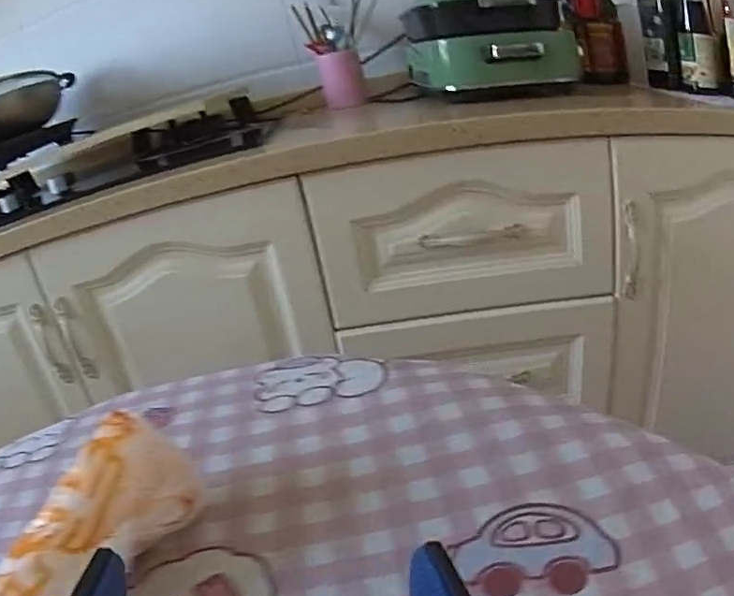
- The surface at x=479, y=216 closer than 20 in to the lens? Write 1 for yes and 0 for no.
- 0
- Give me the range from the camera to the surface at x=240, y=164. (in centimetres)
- About 70.4 cm
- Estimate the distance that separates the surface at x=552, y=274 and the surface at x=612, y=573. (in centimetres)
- About 62.4 cm
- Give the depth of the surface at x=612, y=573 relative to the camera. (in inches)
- About 7.4 in
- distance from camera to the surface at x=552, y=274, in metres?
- About 0.775 m
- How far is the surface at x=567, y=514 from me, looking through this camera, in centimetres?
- About 21.9 cm
